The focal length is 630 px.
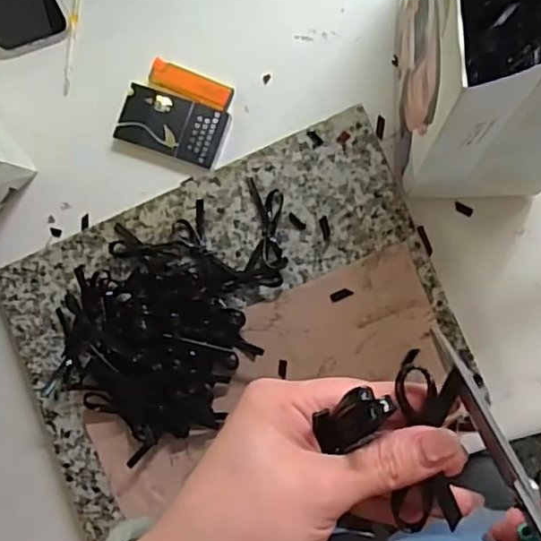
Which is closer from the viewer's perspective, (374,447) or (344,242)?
(374,447)

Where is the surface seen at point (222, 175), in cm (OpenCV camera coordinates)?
(-4.3, -8.5, 56.7)

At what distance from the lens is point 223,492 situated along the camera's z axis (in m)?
0.24

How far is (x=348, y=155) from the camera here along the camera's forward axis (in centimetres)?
54.8

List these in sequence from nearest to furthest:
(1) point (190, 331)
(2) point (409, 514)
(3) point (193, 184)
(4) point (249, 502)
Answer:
(4) point (249, 502) < (2) point (409, 514) < (1) point (190, 331) < (3) point (193, 184)

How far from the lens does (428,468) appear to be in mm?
256

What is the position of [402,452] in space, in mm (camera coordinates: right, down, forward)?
(54, 74, 255)

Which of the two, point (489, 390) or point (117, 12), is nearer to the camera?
point (489, 390)

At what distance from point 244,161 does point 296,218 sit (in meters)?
0.07

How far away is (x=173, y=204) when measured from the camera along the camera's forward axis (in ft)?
1.88

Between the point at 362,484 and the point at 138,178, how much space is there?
422mm

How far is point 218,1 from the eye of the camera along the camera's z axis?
598 millimetres

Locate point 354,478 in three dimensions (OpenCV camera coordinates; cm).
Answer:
(3.3, 8.2, 24.6)

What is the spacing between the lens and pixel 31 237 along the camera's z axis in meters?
0.61

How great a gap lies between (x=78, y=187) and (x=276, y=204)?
0.20m

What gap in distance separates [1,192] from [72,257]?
0.08 meters

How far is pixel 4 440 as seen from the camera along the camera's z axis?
62.9 centimetres

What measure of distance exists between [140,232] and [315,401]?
0.35m

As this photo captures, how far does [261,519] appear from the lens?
231 mm

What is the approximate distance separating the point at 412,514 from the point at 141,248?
1.170 feet

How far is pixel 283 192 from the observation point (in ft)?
1.82

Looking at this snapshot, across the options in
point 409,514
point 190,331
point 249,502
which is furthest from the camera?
point 190,331

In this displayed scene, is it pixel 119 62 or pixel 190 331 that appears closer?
pixel 190 331
